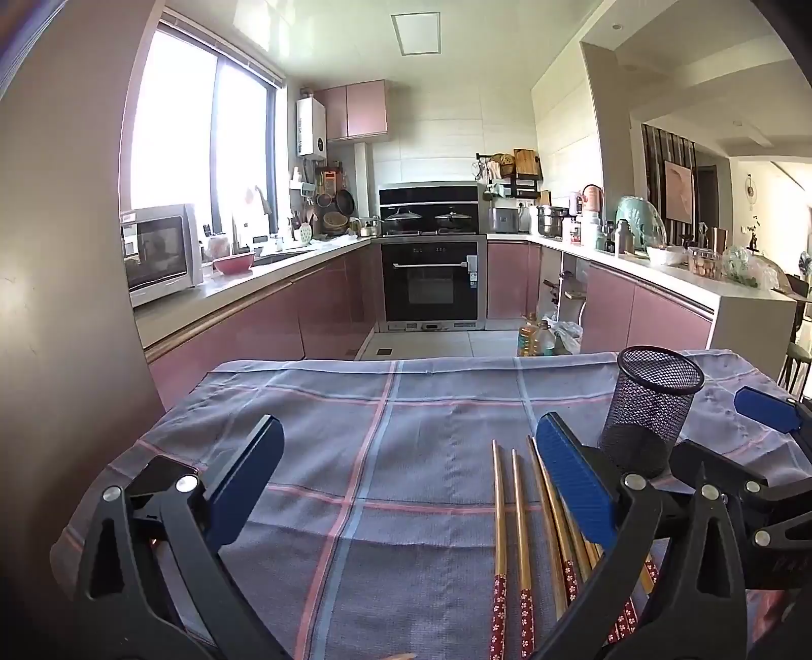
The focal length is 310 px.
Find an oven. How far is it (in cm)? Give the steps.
Pixel: (432, 275)
Edge pixels: (383, 283), (485, 282)
Span in pixels = sqrt((485 - 383)^2 + (283 - 282)^2) = 102 px
True span ≈ 80.0 cm
Distance = focal length * true span / span in pixels = 310 * 80.0 / 102 = 243.1 cm
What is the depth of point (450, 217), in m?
2.349
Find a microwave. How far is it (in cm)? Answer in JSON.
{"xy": [159, 237], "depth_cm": 58.9}
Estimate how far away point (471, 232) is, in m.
2.348
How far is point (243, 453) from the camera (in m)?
0.080
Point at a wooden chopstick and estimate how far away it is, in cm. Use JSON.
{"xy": [551, 537], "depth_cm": 16.6}
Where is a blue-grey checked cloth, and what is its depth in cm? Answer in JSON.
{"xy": [362, 553], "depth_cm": 17.0}
